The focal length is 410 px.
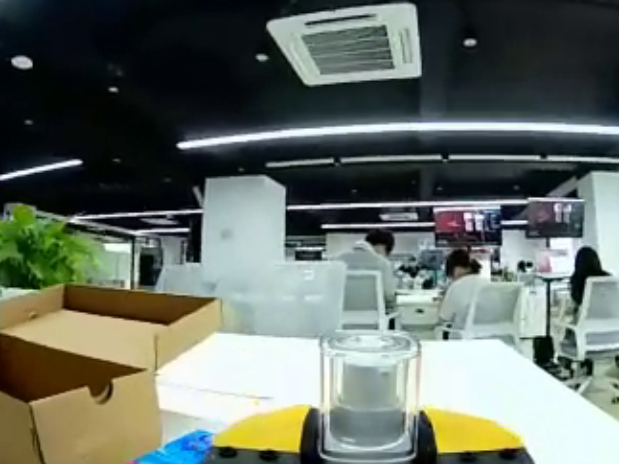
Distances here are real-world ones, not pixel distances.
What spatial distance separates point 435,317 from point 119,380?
114.15 inches

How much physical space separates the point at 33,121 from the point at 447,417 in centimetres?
494.9

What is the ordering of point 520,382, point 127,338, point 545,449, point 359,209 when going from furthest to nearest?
point 359,209
point 520,382
point 127,338
point 545,449

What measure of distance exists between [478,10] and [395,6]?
67.0 centimetres

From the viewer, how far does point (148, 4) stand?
232.9 centimetres

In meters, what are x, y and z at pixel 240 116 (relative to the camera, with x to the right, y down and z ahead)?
(-0.710, -1.163, 3.937)

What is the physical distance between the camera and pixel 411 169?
4955 mm

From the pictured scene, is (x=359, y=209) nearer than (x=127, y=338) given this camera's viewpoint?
No

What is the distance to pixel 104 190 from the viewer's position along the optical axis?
17.273 ft

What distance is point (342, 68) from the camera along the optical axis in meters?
2.827

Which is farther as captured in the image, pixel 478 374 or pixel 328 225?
pixel 328 225

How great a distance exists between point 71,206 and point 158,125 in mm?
2408

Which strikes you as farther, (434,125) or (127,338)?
(434,125)

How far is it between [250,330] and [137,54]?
103.92 inches

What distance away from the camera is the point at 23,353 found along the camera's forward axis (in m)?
0.397

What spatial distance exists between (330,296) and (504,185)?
4641 millimetres

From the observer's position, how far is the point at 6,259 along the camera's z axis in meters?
0.757

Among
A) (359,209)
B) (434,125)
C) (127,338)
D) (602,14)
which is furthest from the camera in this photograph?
(359,209)

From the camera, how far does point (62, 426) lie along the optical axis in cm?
22.5

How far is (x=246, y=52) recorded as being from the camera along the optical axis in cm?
294.0

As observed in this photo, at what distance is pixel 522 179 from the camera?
16.579 ft

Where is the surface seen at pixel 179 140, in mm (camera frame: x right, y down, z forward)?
(-1525, -1042, 4446)

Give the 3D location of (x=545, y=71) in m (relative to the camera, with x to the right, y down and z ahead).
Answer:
(1.969, -1.372, 2.814)
